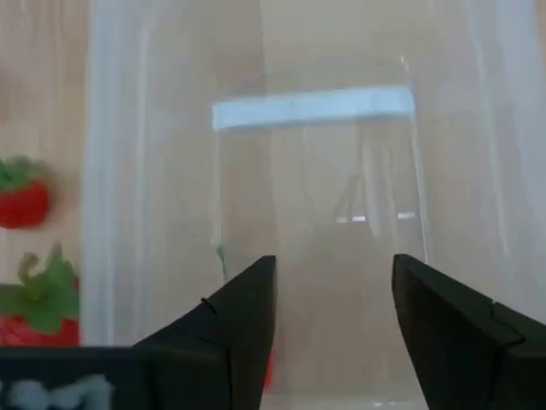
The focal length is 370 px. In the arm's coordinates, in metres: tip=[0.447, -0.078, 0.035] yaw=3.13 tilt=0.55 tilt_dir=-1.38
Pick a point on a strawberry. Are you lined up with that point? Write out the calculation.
Strawberry: at (35, 305)
Going straight down, the gripper lands at: (336, 271)
Error right in the picture ~ -0.103 m
Error up in the picture ~ -0.012 m
Picture right, in the arm's axes = (cos(yaw), sin(yaw)) = (cos(3.13), sin(3.13)) = (-1.000, 0.012)
Picture up, in the arm's axes = (-sin(yaw), cos(yaw)) = (-0.012, -1.000)
Move = error right * picture right + error up * picture up = -0.103 * (-1.000, 0.012) + (-0.012) * (-0.012, -1.000) = (0.103, 0.011) m
Target = tip + move = (0.447, -0.078) + (0.103, 0.011) = (0.550, -0.067) m
Length of the move = sqrt(0.103**2 + 0.011**2) = 0.104 m
Lined up (within 0.02 m)? 0.104 >= 0.02, so no
